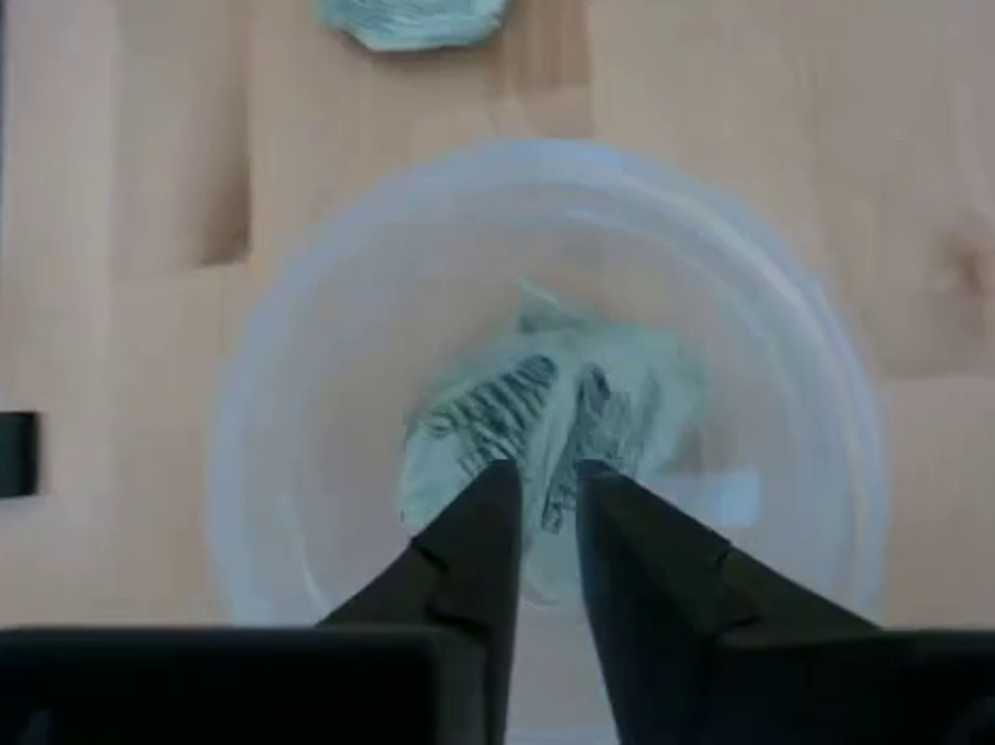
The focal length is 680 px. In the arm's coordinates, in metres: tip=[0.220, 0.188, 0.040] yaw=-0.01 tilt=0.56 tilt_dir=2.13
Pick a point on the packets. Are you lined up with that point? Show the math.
Packets: pixel (538, 411)
Where the gripper would land: (593, 474)
Gap right in the image ~ -0.007 m
Gap up in the image ~ 0.013 m
Image right, in the arm's axes = (cos(yaw), sin(yaw)) = (cos(-0.01), sin(-0.01)) = (1.000, -0.010)
Image up, in the arm's axes = (-sin(yaw), cos(yaw)) = (0.010, 1.000)
Move = gap right * image right + gap up * image up = -0.007 * (1.000, -0.010) + 0.013 * (0.010, 1.000) = (-0.007, 0.013) m
New position = tip + move = (0.220, 0.188) + (-0.007, 0.013) = (0.213, 0.201) m
Length of the move = sqrt((-0.007)**2 + 0.013**2) = 0.015 m
Lined up (within 0.02 m)? 0.015 < 0.02, so yes
